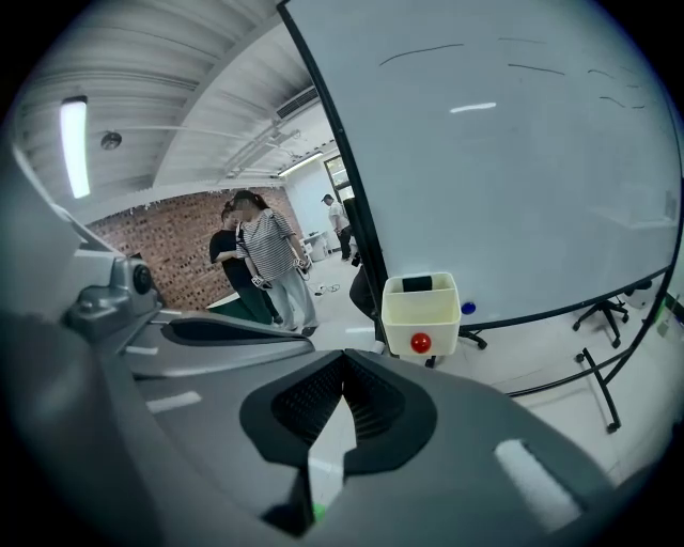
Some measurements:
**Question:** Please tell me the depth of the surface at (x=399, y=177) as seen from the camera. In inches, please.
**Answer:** 8.9 inches.

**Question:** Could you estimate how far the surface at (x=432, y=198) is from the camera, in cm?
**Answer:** 22.3 centimetres.

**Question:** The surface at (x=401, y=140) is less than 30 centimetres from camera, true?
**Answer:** Yes.

